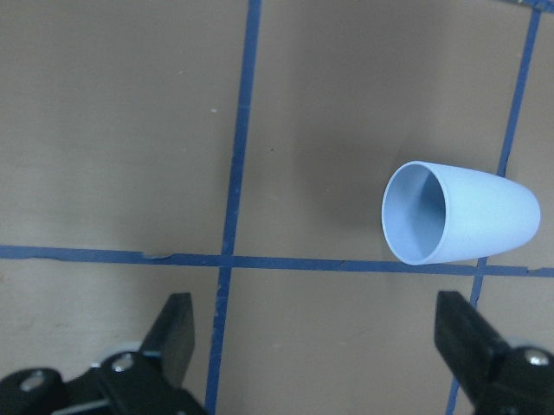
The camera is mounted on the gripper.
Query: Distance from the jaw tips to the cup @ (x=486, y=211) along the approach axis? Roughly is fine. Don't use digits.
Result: one hundred thirty-six millimetres
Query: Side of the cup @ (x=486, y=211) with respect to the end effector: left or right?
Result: right
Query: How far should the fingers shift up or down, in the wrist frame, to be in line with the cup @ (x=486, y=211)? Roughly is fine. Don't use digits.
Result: eight millimetres up
